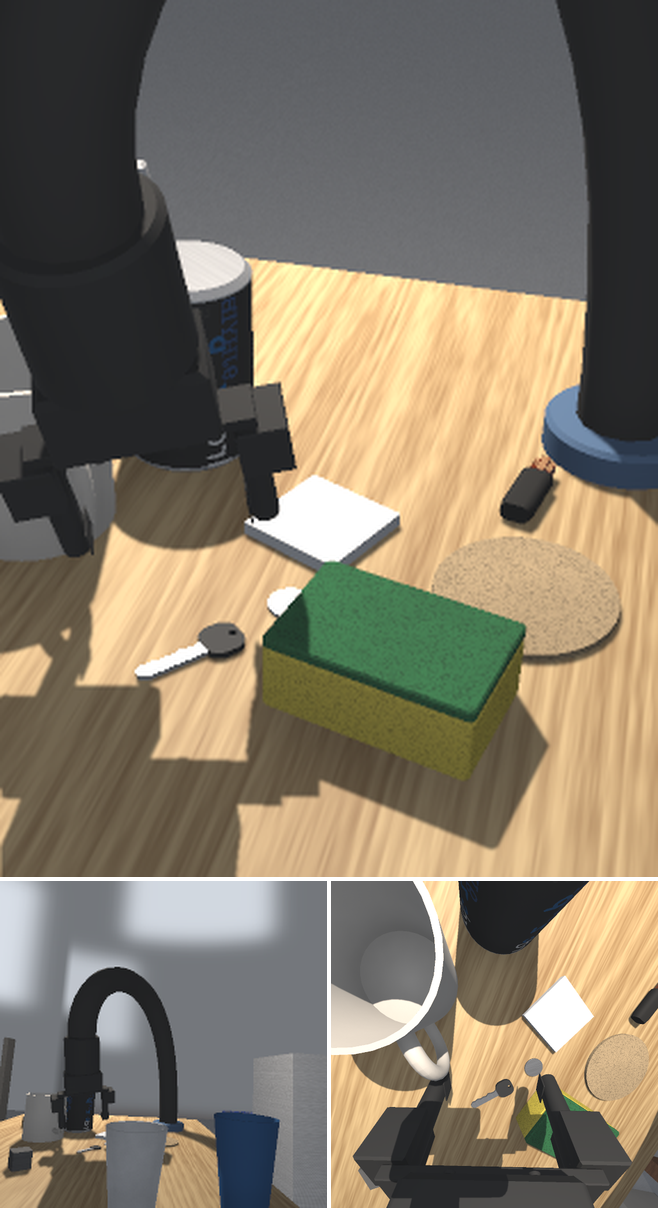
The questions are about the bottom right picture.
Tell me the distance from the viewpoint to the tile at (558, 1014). About 6.7 inches from the camera.
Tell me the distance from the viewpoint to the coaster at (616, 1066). About 8.0 inches from the camera.
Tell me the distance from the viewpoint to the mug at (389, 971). About 5.5 inches from the camera.
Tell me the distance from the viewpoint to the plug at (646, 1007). About 7.1 inches from the camera.
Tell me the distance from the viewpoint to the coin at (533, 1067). About 7.3 inches from the camera.
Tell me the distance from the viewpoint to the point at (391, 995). About 5.7 inches from the camera.
